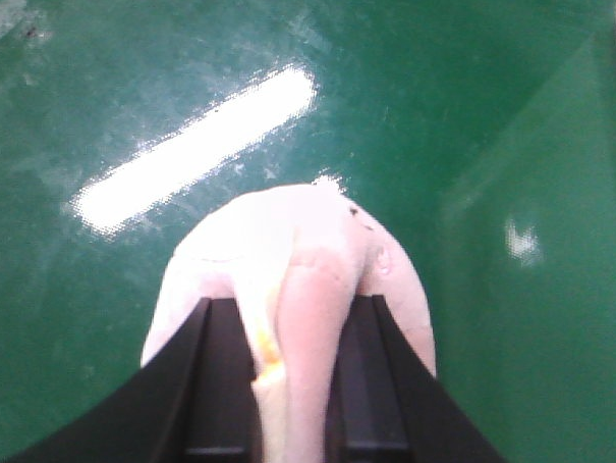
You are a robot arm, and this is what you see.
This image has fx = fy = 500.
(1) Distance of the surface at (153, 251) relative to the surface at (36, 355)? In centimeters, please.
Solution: The real-world distance between the surface at (36, 355) and the surface at (153, 251) is approximately 4.9cm.
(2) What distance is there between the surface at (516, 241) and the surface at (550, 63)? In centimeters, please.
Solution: The distance separating the surface at (516, 241) and the surface at (550, 63) is roughly 7.7cm.
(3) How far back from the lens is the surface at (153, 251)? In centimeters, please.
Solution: From the look of it, the surface at (153, 251) is 17.4cm from the camera.
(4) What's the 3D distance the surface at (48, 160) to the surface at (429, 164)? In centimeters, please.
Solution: The distance of the surface at (48, 160) from the surface at (429, 164) is about 14.1cm.
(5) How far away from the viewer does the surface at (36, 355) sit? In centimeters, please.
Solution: The estimated depth of the surface at (36, 355) from the camera is 16.3cm.
